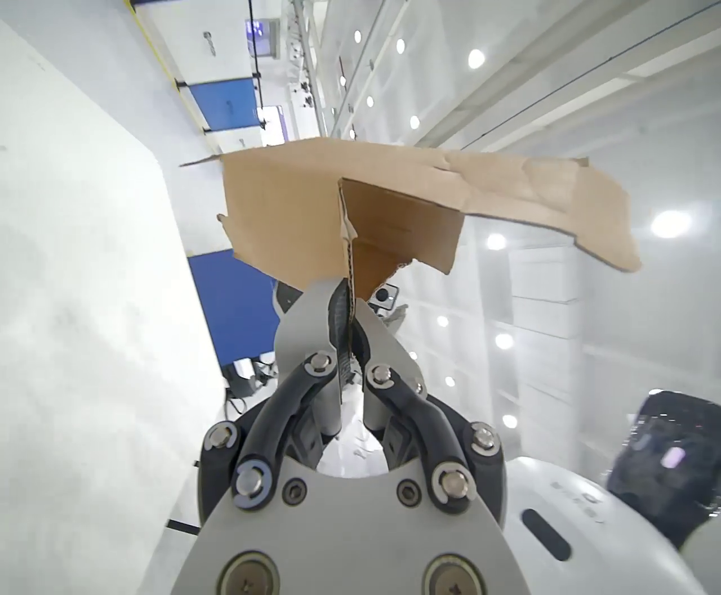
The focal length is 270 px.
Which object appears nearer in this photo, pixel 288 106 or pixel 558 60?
pixel 558 60

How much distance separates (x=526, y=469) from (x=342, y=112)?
24.730 ft

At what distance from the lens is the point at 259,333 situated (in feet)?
4.935

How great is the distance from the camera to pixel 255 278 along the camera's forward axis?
147.3cm

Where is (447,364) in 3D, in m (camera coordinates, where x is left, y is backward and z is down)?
(-2.581, -7.192, 1.614)

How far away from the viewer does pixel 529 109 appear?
4.111 m

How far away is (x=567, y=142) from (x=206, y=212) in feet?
18.701

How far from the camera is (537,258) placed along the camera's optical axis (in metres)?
4.860

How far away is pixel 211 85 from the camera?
11.116ft

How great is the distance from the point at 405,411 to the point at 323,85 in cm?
829.1

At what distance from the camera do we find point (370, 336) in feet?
0.350

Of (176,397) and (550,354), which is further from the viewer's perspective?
(550,354)

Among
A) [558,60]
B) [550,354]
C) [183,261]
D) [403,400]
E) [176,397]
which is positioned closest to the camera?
[403,400]

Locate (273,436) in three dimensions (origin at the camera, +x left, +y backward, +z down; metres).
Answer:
(0.020, -0.068, 0.034)

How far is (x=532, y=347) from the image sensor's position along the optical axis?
5237 mm

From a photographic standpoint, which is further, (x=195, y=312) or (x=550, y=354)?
(x=550, y=354)

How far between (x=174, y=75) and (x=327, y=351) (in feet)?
15.289

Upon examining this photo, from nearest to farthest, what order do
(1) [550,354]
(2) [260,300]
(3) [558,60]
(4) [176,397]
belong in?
(4) [176,397] < (2) [260,300] < (3) [558,60] < (1) [550,354]

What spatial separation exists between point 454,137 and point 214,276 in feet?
20.055

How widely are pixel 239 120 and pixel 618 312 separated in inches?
263.05

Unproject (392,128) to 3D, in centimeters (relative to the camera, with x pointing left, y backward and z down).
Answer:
(-93.5, -600.2, -398.6)

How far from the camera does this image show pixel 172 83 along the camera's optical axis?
3036 mm

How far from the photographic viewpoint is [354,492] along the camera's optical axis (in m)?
0.059
